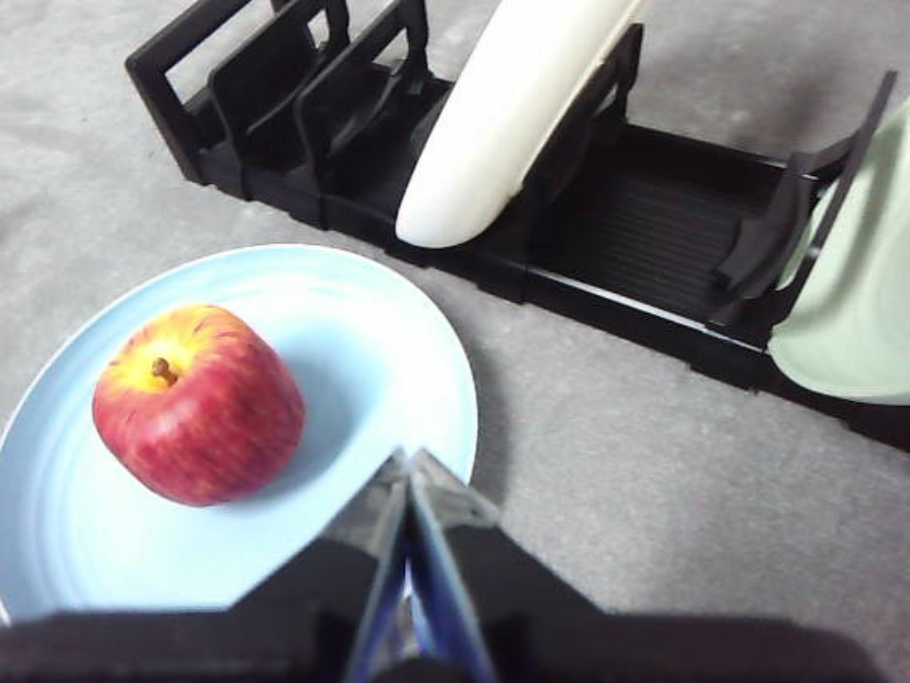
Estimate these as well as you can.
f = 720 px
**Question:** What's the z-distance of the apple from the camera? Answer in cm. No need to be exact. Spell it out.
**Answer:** twenty-four centimetres

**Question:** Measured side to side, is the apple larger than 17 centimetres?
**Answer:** no

